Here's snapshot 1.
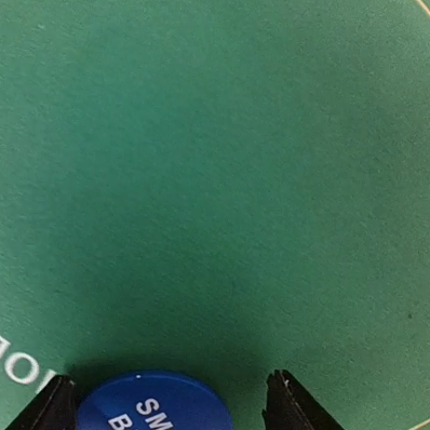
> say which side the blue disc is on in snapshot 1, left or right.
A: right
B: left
B
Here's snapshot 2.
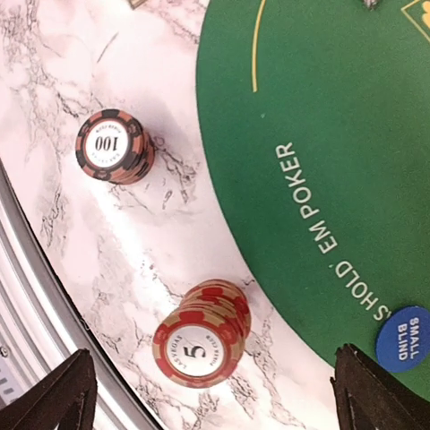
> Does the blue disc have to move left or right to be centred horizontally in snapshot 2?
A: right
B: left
B
